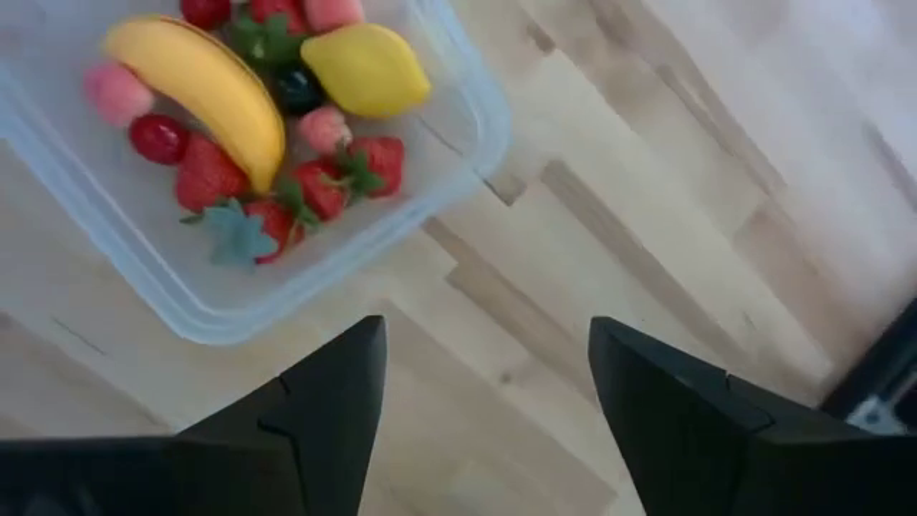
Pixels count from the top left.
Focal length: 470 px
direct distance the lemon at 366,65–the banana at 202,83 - 7.3cm
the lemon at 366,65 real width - 4.6cm
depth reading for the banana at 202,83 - 20.9cm
